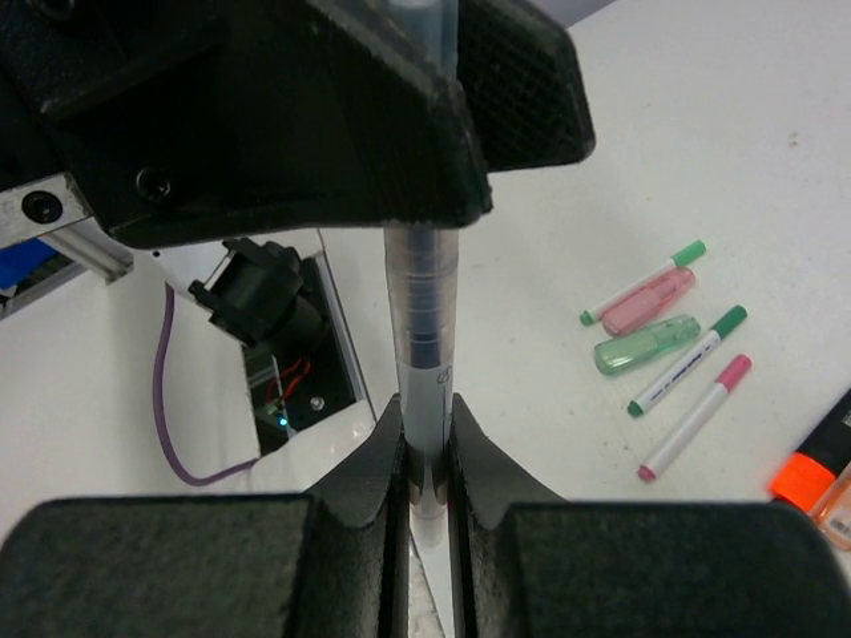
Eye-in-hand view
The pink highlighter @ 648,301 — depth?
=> 440 mm
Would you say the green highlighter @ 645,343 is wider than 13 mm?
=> yes
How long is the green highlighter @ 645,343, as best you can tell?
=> 87 mm
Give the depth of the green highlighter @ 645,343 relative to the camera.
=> 426 mm
